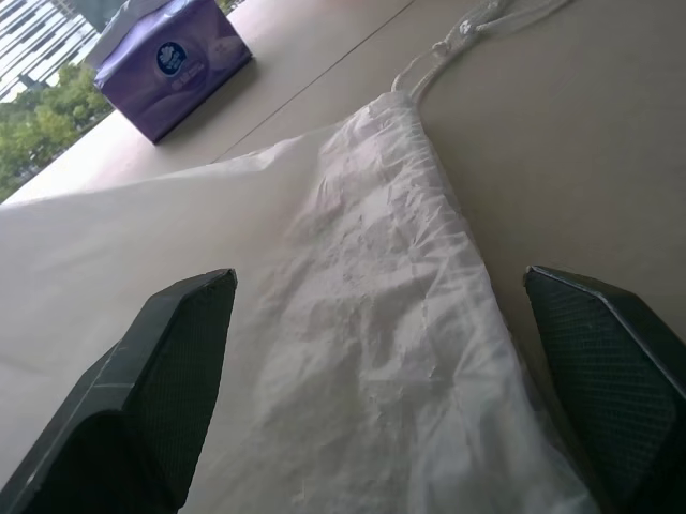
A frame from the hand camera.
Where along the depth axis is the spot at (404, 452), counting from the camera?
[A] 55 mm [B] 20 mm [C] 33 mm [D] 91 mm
[D] 91 mm

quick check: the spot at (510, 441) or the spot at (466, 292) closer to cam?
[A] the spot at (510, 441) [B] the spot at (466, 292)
[A] the spot at (510, 441)

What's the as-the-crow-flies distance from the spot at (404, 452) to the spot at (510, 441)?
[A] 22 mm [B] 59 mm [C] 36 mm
[A] 22 mm

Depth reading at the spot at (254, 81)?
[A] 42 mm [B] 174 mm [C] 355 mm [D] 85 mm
[C] 355 mm

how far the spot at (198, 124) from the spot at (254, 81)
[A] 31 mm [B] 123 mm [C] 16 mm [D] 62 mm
[D] 62 mm

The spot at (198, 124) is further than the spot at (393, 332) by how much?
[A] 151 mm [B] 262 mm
[B] 262 mm

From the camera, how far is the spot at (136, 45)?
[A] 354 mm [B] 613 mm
[A] 354 mm

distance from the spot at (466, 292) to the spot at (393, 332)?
20 mm.

